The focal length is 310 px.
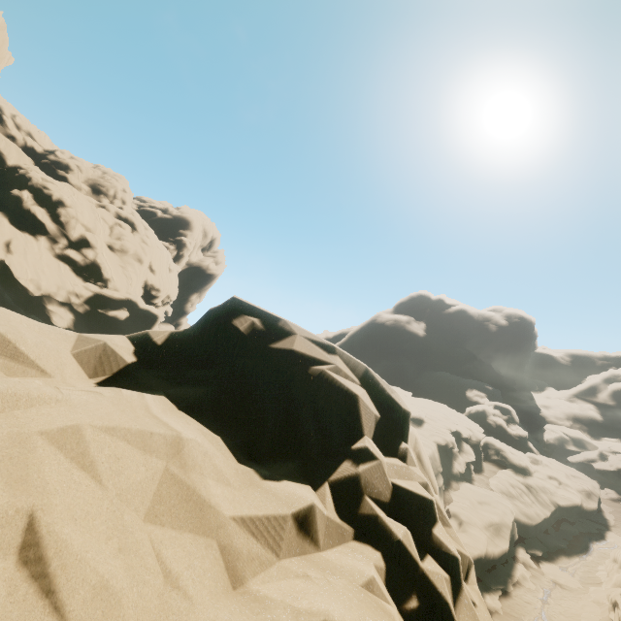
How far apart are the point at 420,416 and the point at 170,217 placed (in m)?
60.5

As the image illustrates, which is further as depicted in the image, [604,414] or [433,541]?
[604,414]

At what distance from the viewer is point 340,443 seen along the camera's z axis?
4.00m

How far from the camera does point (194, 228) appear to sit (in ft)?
229

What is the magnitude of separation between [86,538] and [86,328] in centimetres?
3682

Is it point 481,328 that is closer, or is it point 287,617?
point 287,617

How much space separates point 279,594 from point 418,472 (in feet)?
9.23

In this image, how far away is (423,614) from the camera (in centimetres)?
303

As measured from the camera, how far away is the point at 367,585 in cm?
263

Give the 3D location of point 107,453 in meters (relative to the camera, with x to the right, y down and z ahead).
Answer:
(-1.34, 0.94, 2.04)

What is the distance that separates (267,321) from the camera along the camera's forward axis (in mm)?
4688

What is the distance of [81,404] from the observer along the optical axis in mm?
2219

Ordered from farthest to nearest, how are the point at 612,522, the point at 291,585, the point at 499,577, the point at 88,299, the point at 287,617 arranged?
the point at 612,522
the point at 88,299
the point at 499,577
the point at 291,585
the point at 287,617

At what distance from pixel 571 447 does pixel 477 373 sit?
2103 centimetres

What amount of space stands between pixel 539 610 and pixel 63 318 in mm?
45400

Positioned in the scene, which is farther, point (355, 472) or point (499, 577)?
point (499, 577)

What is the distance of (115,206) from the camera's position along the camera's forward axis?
159 feet

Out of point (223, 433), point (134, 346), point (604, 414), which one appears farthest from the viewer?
point (604, 414)

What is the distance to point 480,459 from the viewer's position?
3731 cm

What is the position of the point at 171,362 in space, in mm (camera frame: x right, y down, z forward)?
(-1841, 686, 4105)

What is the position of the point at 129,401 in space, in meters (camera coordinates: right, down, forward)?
(-1.54, 0.77, 2.65)

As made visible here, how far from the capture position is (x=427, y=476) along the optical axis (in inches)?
216

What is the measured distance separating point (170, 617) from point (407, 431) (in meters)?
3.95
